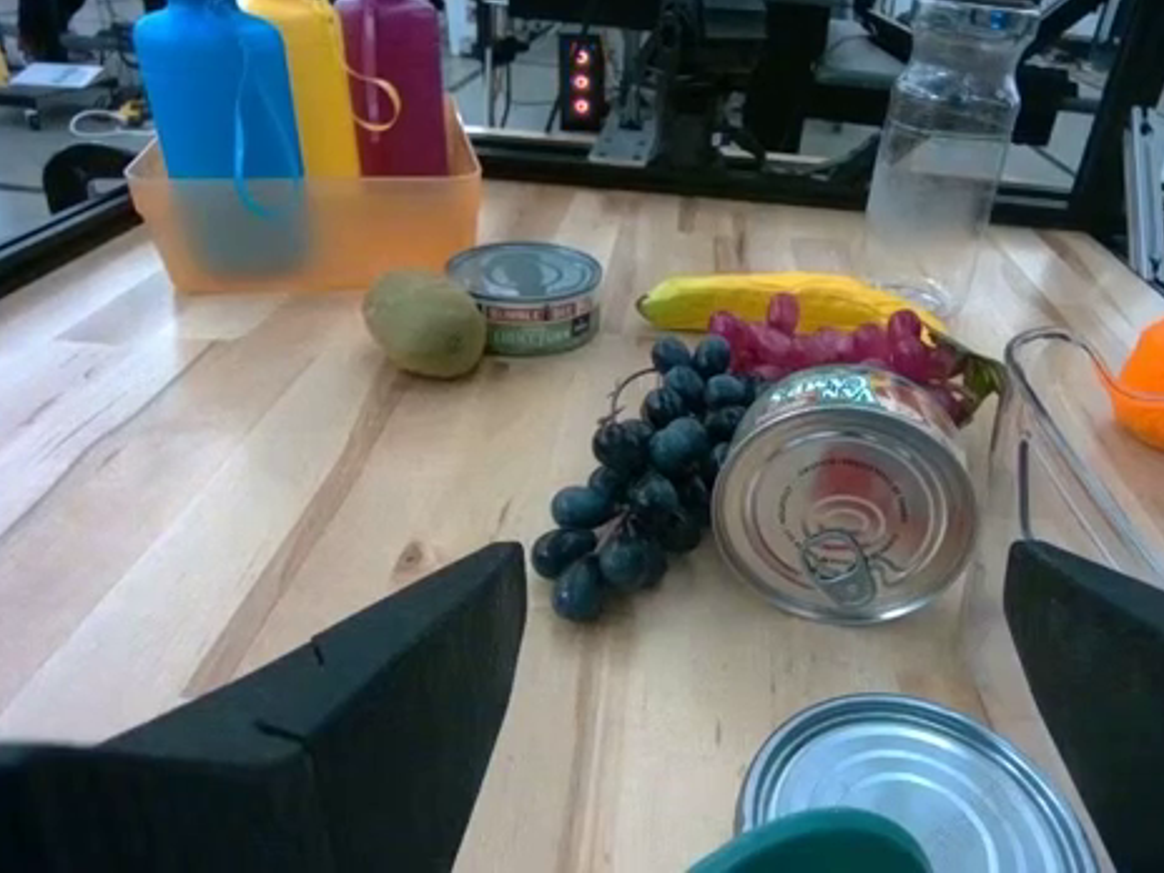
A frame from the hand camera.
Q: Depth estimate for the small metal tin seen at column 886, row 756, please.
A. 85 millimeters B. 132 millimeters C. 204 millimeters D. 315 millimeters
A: C
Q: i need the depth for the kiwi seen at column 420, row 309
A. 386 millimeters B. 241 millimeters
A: A
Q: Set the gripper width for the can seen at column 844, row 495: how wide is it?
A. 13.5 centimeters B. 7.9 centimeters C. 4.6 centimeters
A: B
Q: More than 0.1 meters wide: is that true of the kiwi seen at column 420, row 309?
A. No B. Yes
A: A
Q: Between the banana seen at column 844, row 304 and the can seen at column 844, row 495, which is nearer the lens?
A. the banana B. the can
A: B
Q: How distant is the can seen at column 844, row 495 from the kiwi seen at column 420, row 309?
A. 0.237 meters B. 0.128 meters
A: A
